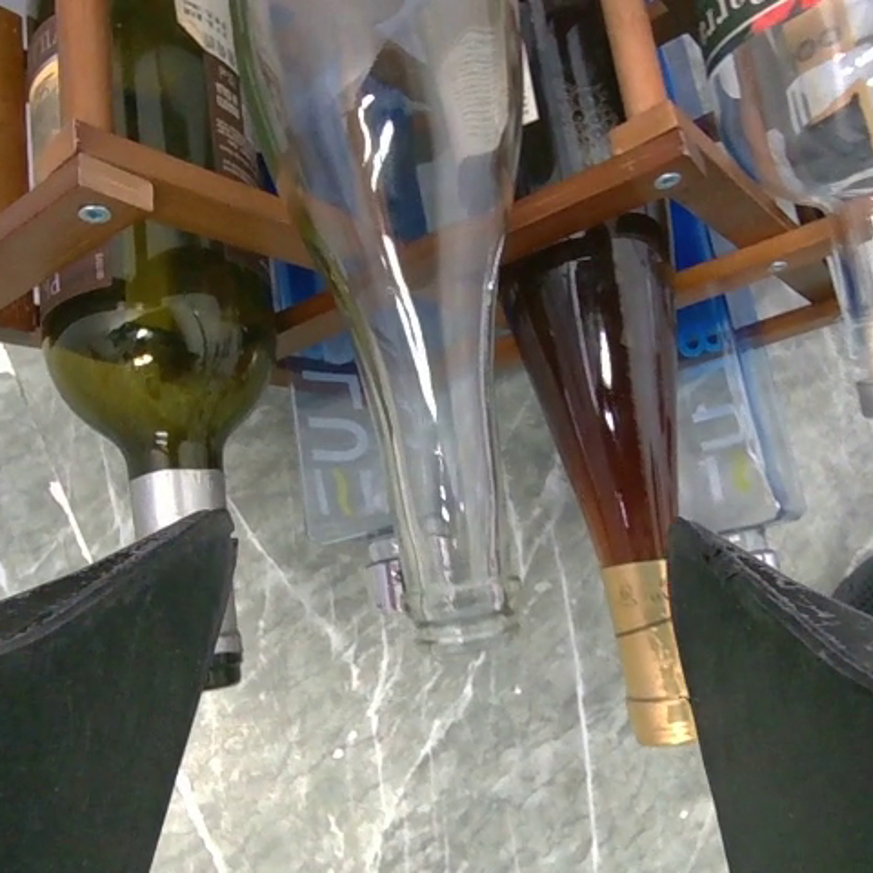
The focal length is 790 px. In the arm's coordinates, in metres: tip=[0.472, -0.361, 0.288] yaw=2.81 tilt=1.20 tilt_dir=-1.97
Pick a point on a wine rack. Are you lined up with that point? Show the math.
Wine rack: pixel (115, 182)
Going straight down, the gripper lands at: (415, 575)
Gap right in the picture ≈ -0.080 m
Gap up in the picture ≈ 0.089 m
Picture right, in the arm's axes = (cos(yaw), sin(yaw)) = (cos(2.81), sin(2.81)) = (-0.946, 0.326)
Picture up, in the arm's axes = (-sin(yaw), cos(yaw)) = (-0.326, -0.946)
Move = gap right · picture right + gap up · picture up = -0.080 · (-0.946, 0.326) + 0.089 · (-0.326, -0.946) = (0.047, -0.110) m
Goal = tip + move = (0.472, -0.361) + (0.047, -0.110) = (0.519, -0.471) m
Distance to move = √(0.047² + (-0.110)²) = 0.120 m
Lined up (within 0.02 m)? 0.120 ≥ 0.02, so no
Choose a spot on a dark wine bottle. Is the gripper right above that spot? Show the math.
Dark wine bottle: pixel (157, 308)
Going straight down, the gripper lands at: (415, 575)
Gap right in the picture ≈ -0.080 m
Gap up in the picture ≈ 0.082 m
Picture right, in the arm's axes = (cos(yaw), sin(yaw)) = (cos(2.81), sin(2.81)) = (-0.946, 0.326)
Picture up, in the arm's axes = (-sin(yaw), cos(yaw)) = (-0.326, -0.946)
Move = gap right · picture right + gap up · picture up = -0.080 · (-0.946, 0.326) + 0.082 · (-0.326, -0.946) = (0.049, -0.104) m
Goal = tip + move = (0.472, -0.361) + (0.049, -0.104) = (0.521, -0.465) m
Distance to move = √(0.049² + (-0.104)²) = 0.115 m
Lined up (within 0.02 m)? 0.115 ≥ 0.02, so no
